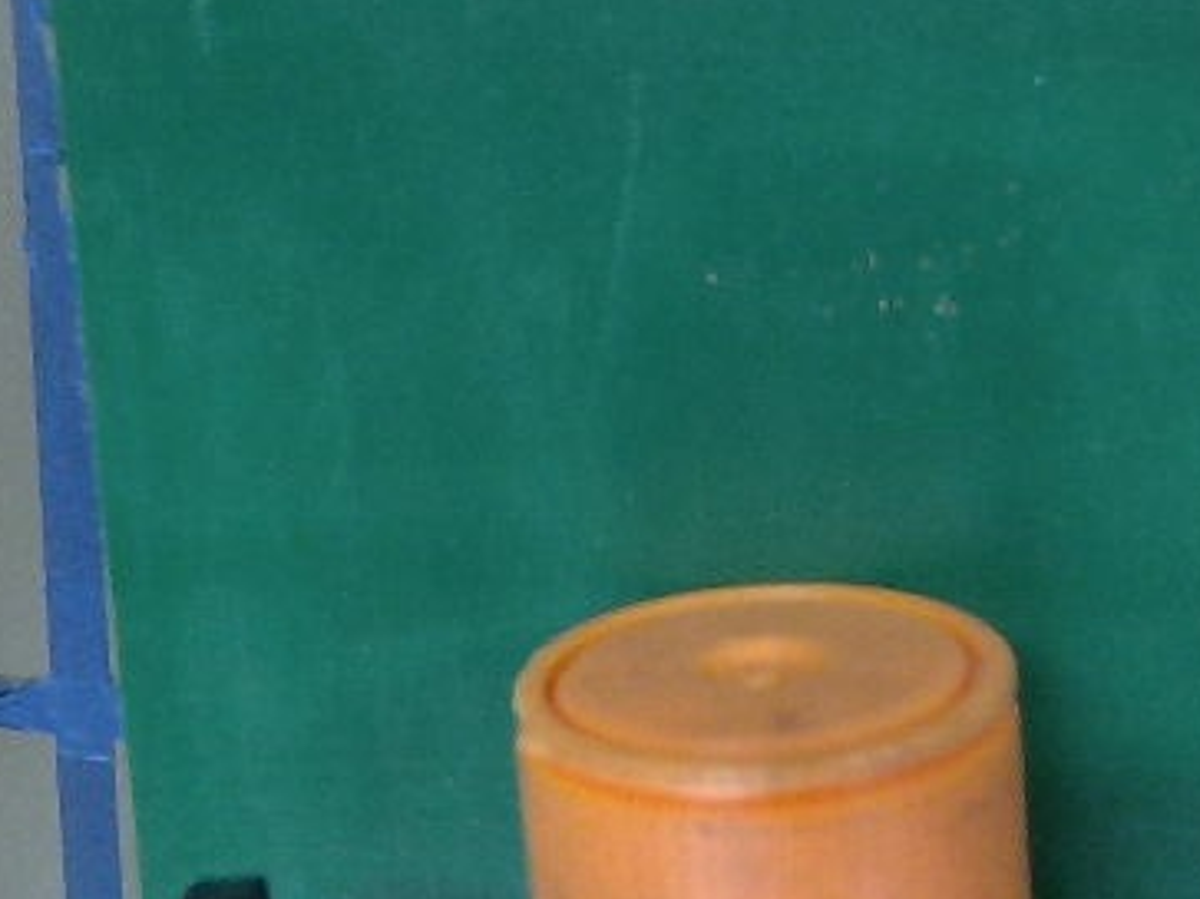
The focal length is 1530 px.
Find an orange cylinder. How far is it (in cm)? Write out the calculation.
Position in the image: (768, 768)
Opposite edges: (533, 886), (1025, 858)
Size in the image = √((1025 − 533)² + (886 − 858)²) = 493 px
True size ≈ 4.5 cm
Distance from the camera = focal length × true size ÷ size in the image = 1530 × 4.5 ÷ 493 = 14.0 cm
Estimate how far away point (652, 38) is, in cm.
14.5
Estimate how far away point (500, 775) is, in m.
0.160
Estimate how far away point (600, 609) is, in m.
0.155
